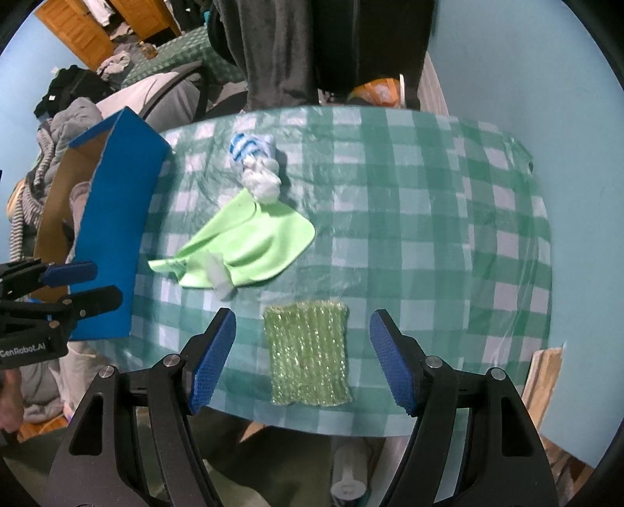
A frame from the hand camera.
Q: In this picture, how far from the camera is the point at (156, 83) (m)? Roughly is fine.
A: 0.82
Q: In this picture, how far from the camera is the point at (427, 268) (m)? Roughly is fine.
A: 0.22
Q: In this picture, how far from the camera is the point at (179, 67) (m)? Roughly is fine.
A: 1.08
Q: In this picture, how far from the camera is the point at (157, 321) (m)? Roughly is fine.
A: 0.26
